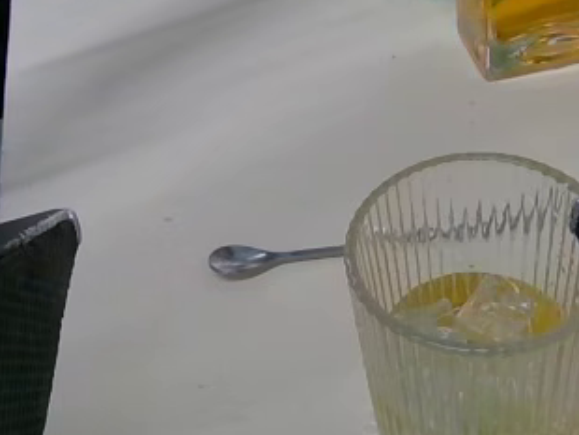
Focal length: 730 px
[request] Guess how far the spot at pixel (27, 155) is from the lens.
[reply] 0.387 m
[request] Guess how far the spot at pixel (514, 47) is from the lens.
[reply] 0.363 m
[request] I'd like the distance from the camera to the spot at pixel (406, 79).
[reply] 0.386 m
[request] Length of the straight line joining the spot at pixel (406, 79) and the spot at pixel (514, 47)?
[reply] 0.056 m
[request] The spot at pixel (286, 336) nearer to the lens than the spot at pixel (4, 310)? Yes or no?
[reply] no
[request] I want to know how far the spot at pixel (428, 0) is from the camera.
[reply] 0.433 m
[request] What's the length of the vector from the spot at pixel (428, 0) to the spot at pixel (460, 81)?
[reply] 0.080 m
